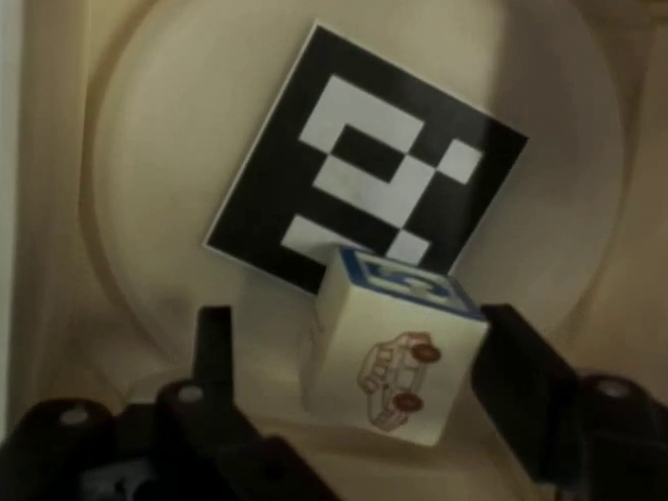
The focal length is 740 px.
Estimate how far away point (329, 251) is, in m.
0.165
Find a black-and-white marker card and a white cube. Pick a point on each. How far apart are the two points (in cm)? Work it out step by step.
Black-and-white marker card: pixel (362, 166), depth ~ 15.9 cm
White cube: pixel (398, 363), depth ~ 14.0 cm
Gap in the image plane ~ 4.0 cm
Depth gap = 15.9 - 14.0 = 1.9 cm
Total distance = sqrt(gap in the image plane**2 + depth gap**2) = sqrt(4.0**2 + 1.9**2) = 4.4 cm
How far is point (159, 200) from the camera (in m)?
0.163
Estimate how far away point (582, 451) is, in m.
0.099
